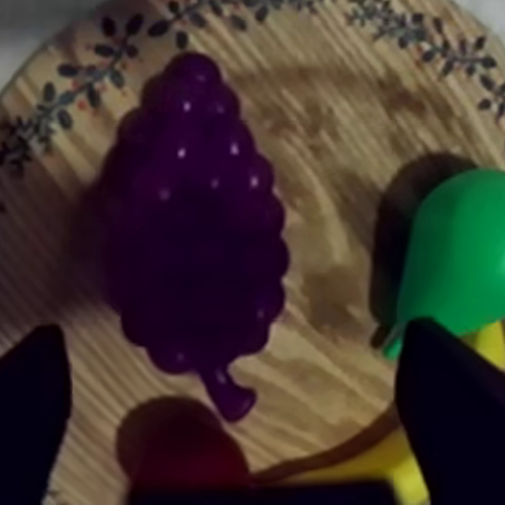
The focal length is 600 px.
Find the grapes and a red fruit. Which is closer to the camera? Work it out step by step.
Grapes: pixel (196, 218), depth ≈ 20.7 cm
Red fruit: pixel (179, 456), depth ≈ 23.0 cm
Depths: 20.7 < 23.0
Closer: grapes
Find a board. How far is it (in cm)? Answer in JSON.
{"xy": [351, 77], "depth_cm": 25.6}
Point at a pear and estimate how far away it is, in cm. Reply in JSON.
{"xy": [481, 249], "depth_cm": 22.3}
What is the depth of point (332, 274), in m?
0.270
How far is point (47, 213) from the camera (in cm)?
23.6
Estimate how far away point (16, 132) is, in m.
0.227
